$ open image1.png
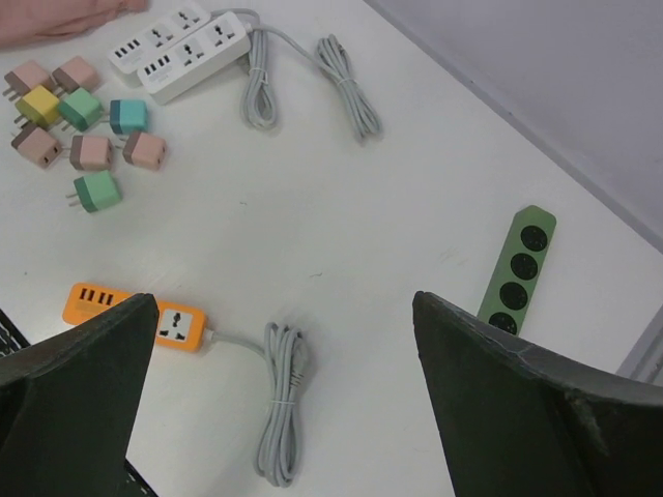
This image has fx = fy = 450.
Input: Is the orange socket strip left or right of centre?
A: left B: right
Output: A
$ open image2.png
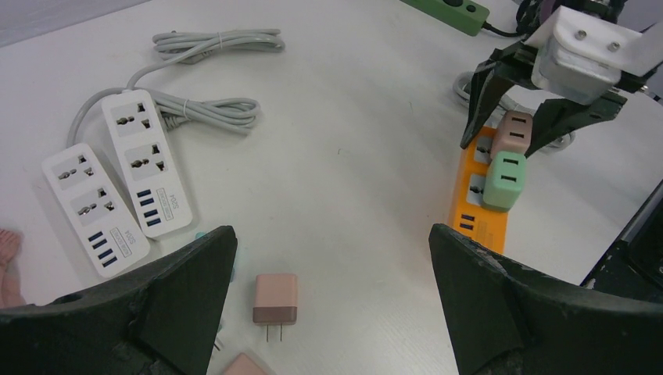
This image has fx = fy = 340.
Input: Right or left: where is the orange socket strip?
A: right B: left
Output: A
